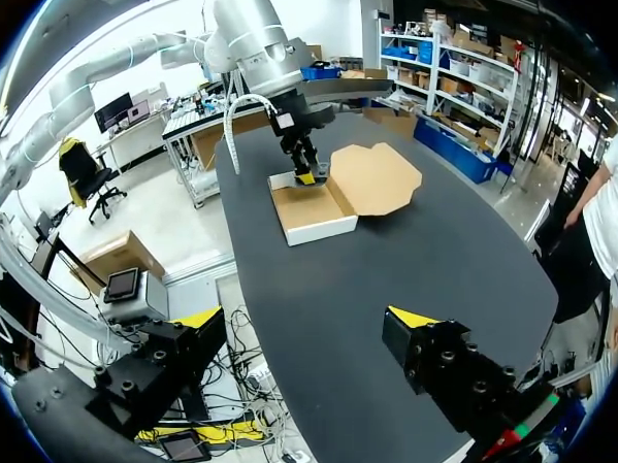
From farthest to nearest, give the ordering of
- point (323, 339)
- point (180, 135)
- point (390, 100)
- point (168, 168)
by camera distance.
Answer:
point (390, 100), point (168, 168), point (180, 135), point (323, 339)

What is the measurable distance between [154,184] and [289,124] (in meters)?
2.629

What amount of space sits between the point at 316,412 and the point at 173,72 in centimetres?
370.9

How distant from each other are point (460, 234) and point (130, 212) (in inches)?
108.60

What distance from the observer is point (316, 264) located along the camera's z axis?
39.7 centimetres

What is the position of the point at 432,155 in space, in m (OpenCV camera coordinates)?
(1.483, -0.922, 2.188)

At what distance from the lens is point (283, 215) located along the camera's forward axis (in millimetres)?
488

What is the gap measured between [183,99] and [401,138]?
102.09 inches

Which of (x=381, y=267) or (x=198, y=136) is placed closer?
(x=381, y=267)

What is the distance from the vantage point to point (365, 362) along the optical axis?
0.895 ft

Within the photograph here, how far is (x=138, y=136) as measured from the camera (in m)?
2.393

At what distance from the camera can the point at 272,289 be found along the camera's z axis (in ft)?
1.201

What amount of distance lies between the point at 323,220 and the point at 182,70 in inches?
133.49

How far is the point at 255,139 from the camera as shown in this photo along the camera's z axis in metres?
0.791

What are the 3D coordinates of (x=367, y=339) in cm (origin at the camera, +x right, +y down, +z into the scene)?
(9.1, 16.6, 29.7)

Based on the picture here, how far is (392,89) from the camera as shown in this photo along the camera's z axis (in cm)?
315.7

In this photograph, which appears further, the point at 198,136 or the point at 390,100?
the point at 390,100

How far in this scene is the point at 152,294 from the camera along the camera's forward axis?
2.869 feet

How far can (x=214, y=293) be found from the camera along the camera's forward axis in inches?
42.93

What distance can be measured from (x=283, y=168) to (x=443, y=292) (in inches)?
20.77

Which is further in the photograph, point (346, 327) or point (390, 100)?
point (390, 100)

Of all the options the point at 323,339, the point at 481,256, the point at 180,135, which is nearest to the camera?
the point at 323,339

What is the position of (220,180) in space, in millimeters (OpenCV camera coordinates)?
(-268, -154, 608)
